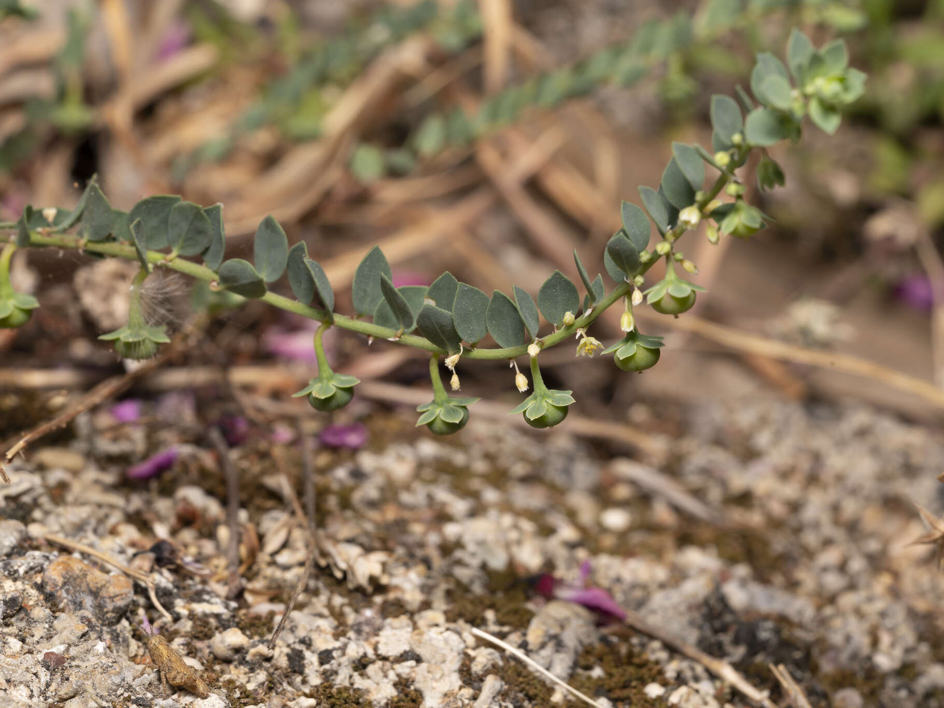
(1) I'm trying to figure out how much farther back pixel (916, 491) is than the small stone seen at (87, 589). Any idea? I need it in cm. No need to be exact.
Solution: 4 cm.
(2) what is distance between pixel (693, 523) and the purple petal seen at (592, 600)
I need it in cm. No need to be exact.
Solution: Just about 2 cm.
(3) Tell me how far into the scene the oval green leaf seen at (271, 250) sits, measured from the camera. I need it in cm. No need to be exact.
Solution: 8 cm.
